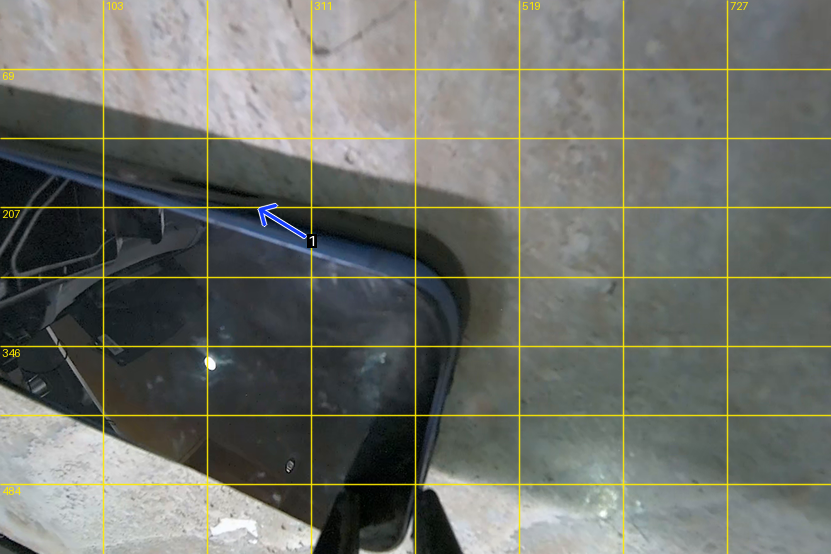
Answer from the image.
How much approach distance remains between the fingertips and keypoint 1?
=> 0.015m.
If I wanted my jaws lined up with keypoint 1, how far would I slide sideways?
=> 0.022m to the left.
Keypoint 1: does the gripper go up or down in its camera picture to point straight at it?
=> Up.
